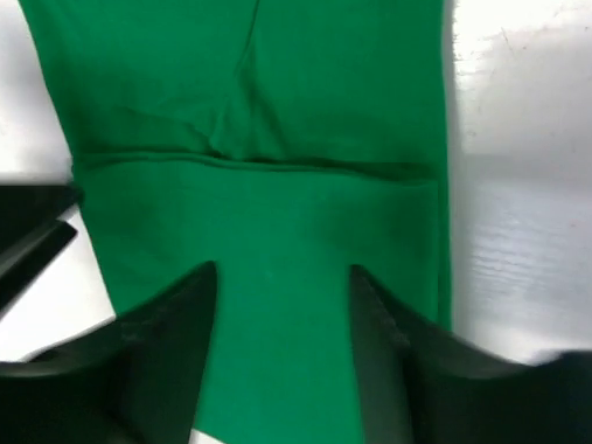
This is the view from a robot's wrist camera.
**Distance of the flat t-shirt near (x=255, y=55) relative to pixel (x=269, y=372), in mm? Answer in a sentence.**
The segment joining pixel (x=269, y=372) and the flat t-shirt near (x=255, y=55) has a length of 164 mm.

**Depth estimate for the flat t-shirt near (x=255, y=55), please. Give it in mm. Answer in a sentence.**
The z-distance from the camera to the flat t-shirt near (x=255, y=55) is 180 mm.

**please estimate depth for pixel (x=106, y=185)
Give it in mm. Answer in a sentence.**
The distance from the camera to pixel (x=106, y=185) comes out to 256 mm.

**What distance is there between pixel (x=75, y=331) and pixel (x=106, y=185), in mm? Tell me briefly.**
Straight-line distance, pixel (x=75, y=331) to pixel (x=106, y=185): 178 mm.

**From where this photo was taken, how far away is pixel (x=75, y=331), in mm? Answer in a sentence.**
The range from the camera to pixel (x=75, y=331) is 375 mm.

**How far does pixel (x=186, y=69) lie from the point of view of this shot, in mm? Answer in a sentence.**
The distance from the camera to pixel (x=186, y=69) is 200 mm.

**From this vantage point, how far off is pixel (x=404, y=313), in mm? Answer in a sentence.**
Pixel (x=404, y=313) has a depth from the camera of 99 mm.

